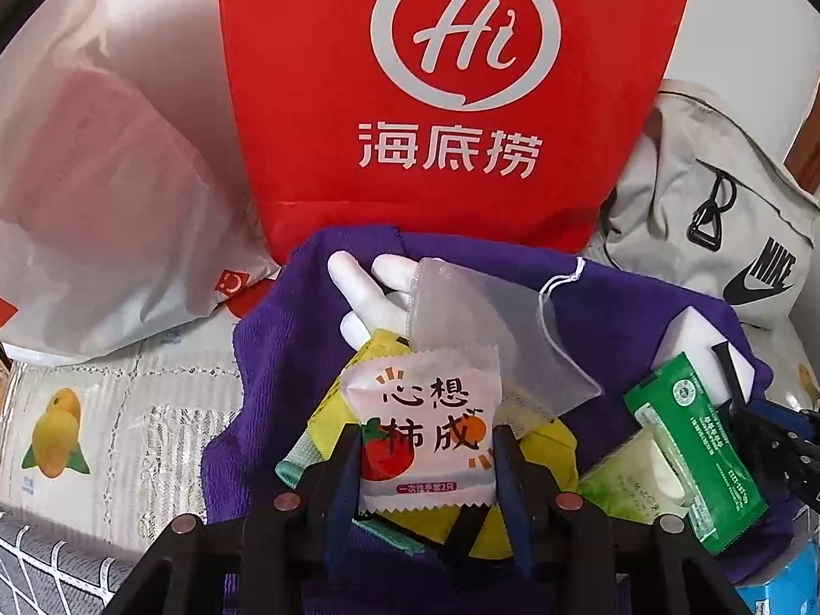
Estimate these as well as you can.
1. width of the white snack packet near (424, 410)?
Somewhere near 43 mm.
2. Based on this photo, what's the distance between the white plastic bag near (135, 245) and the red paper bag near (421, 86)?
Somewhere around 160 mm.
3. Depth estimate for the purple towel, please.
It's 107 mm away.
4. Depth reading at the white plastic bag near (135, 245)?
About 129 mm from the camera.
